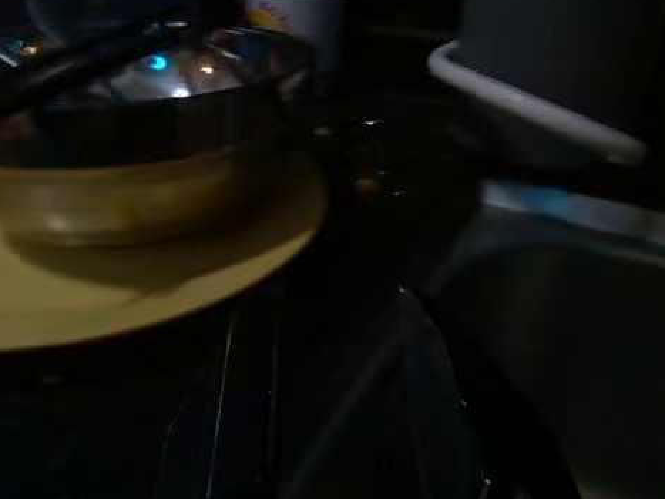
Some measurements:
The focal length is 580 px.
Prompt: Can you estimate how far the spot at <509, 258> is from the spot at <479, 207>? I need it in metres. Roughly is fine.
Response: Going straight from the spot at <479, 207> to the spot at <509, 258> covers 0.04 m.

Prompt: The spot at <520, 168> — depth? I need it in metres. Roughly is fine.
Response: The range from the camera to the spot at <520, 168> is 0.36 m.

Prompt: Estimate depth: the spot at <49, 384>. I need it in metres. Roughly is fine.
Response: From the lens, the spot at <49, 384> is about 0.17 m away.

